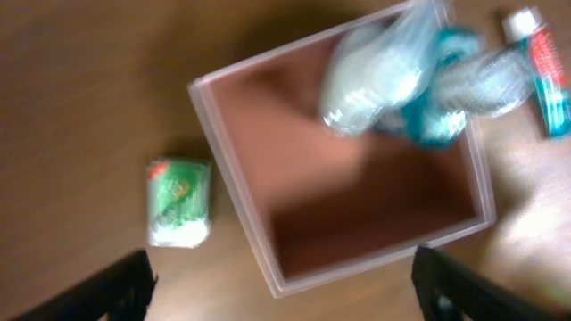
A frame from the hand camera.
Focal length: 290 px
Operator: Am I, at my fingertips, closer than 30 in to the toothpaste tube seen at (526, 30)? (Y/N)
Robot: Y
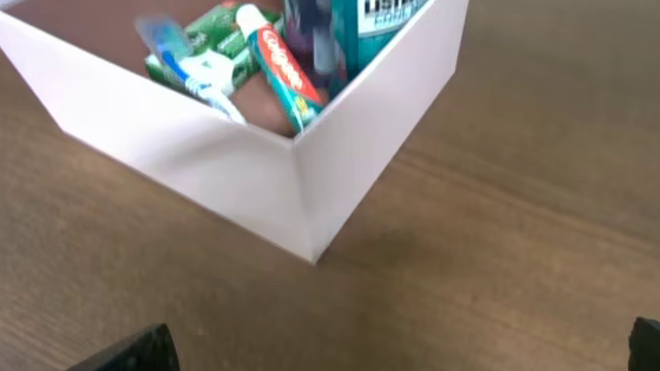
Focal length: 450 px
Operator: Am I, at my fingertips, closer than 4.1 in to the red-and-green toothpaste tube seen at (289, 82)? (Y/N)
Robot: N
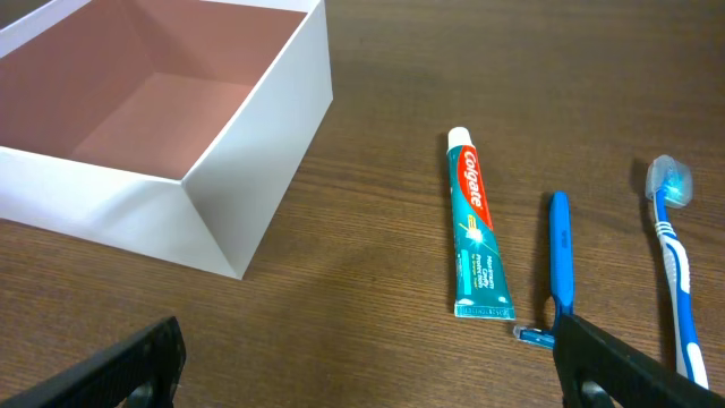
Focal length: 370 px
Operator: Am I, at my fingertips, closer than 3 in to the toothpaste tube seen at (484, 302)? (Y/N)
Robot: N
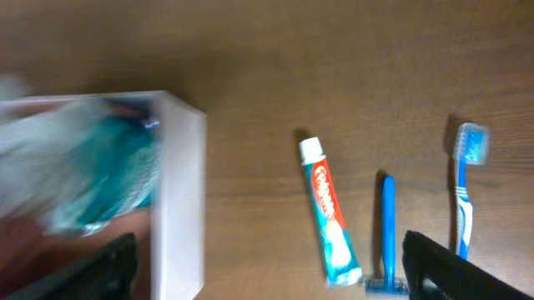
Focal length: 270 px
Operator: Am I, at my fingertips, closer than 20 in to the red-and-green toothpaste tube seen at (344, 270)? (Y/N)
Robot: Y
